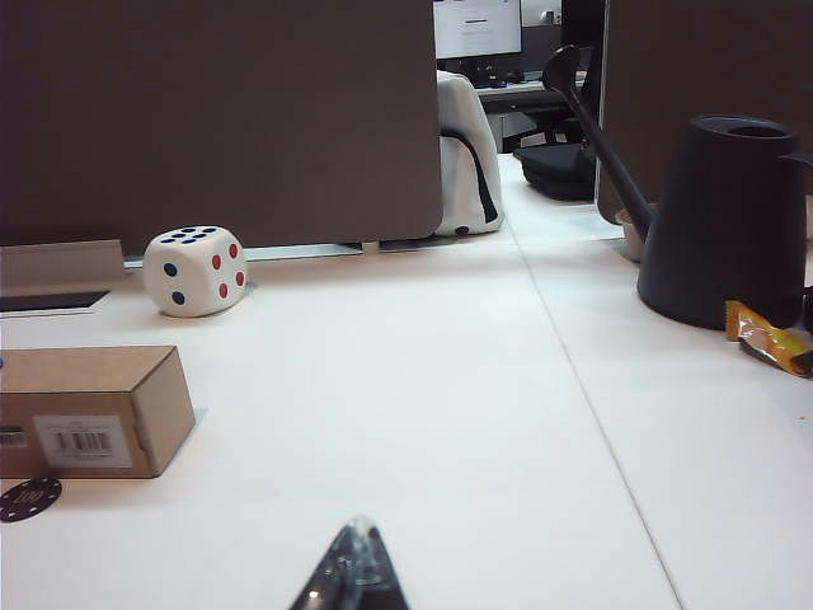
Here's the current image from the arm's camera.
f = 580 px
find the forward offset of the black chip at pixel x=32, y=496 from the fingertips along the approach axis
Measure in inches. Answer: 7.4 in
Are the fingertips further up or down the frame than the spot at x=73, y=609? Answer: up
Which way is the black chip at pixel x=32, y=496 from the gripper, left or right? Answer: left
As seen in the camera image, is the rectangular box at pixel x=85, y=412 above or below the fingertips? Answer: above
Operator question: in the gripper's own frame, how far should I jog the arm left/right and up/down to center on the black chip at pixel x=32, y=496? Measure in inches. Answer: 9.5 in left and 8.7 in down
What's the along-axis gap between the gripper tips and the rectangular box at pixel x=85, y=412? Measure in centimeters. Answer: 21.2 cm
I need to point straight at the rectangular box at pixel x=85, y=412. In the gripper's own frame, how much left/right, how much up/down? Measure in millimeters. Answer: 204 mm left and 171 mm down
